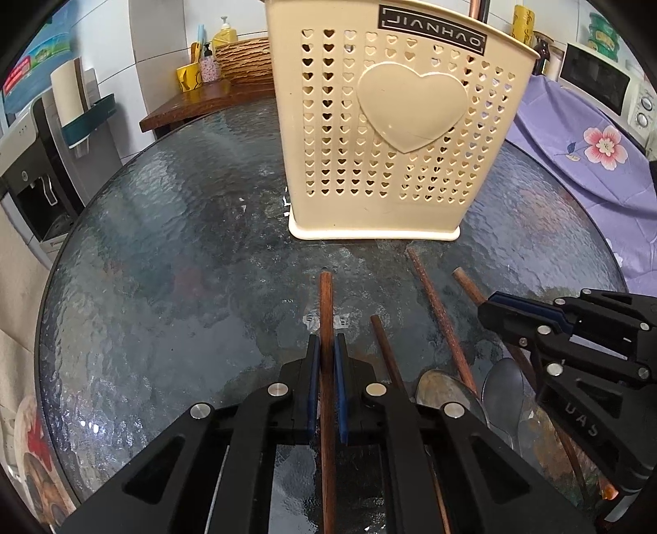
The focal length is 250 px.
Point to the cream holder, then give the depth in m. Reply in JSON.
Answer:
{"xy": [394, 136], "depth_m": 0.112}

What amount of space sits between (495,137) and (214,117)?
45.6cm

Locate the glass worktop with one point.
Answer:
[163, 254]

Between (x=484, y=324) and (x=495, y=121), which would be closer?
(x=495, y=121)

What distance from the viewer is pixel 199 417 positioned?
0.061 metres

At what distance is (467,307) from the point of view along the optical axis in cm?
14.8

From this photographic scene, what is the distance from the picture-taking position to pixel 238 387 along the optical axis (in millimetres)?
118

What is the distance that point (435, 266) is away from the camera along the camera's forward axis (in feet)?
0.548

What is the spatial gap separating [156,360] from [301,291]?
10.3cm

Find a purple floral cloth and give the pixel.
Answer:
(575, 136)

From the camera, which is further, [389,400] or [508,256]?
[508,256]

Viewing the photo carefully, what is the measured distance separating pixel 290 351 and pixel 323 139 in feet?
0.372

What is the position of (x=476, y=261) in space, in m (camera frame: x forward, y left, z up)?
(0.172, -0.115, 0.012)

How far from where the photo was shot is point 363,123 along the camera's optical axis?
107 mm

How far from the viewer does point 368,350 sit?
13.2 cm

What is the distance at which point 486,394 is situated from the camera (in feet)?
0.373

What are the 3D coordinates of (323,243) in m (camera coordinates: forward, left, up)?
(0.176, 0.003, 0.023)

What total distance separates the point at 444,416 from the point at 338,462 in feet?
0.219

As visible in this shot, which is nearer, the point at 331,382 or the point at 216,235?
the point at 331,382

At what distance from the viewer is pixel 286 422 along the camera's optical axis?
67 millimetres

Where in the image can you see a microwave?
(604,82)
